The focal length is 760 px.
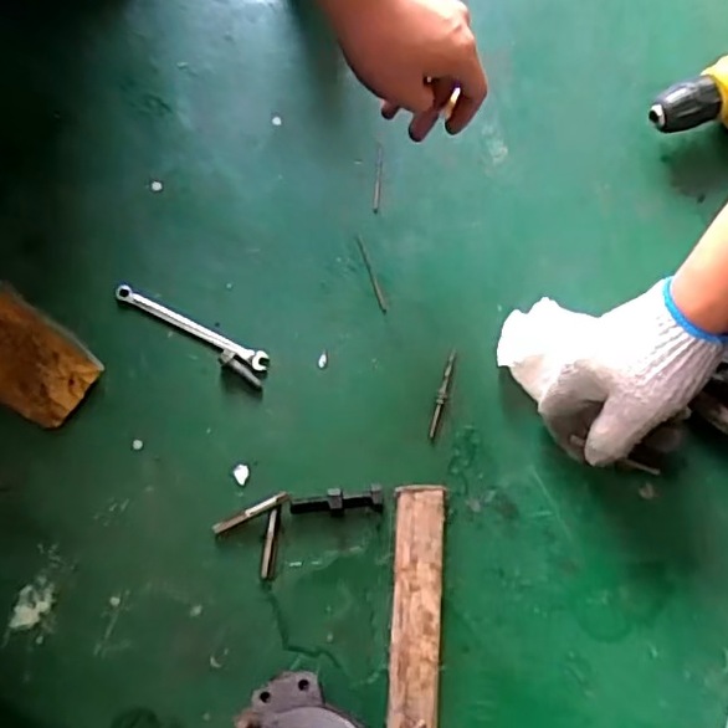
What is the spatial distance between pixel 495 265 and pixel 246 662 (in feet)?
1.16

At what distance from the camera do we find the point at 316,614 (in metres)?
0.54

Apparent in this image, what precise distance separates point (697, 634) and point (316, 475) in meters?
0.30

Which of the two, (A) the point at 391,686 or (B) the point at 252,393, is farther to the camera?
(B) the point at 252,393

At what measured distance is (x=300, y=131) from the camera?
25.19 inches

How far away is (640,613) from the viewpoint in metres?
0.55

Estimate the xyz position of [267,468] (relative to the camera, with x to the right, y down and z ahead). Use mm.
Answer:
(-71, 78, 561)

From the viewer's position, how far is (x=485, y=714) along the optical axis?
0.52m

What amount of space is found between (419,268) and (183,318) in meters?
0.19

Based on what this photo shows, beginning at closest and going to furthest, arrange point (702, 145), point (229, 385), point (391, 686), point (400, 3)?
point (400, 3) → point (391, 686) → point (229, 385) → point (702, 145)

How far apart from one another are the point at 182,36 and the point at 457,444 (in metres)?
0.43

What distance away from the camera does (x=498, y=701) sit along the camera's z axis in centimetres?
52.2

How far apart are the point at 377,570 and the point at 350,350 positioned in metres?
0.17

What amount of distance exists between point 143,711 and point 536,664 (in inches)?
10.73

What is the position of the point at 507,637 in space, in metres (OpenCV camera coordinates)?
(0.102, 0.194, 0.537)

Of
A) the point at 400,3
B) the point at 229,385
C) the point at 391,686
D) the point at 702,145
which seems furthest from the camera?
the point at 702,145

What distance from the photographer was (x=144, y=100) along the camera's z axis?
2.097 ft

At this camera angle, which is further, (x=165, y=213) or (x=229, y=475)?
(x=165, y=213)

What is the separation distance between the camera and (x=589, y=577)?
0.55 metres

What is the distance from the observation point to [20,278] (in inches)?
23.47

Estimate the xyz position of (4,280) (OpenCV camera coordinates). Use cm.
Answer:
(-27.9, -6.5, 58.7)

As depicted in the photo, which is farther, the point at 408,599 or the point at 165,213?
the point at 165,213

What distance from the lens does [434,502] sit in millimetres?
541
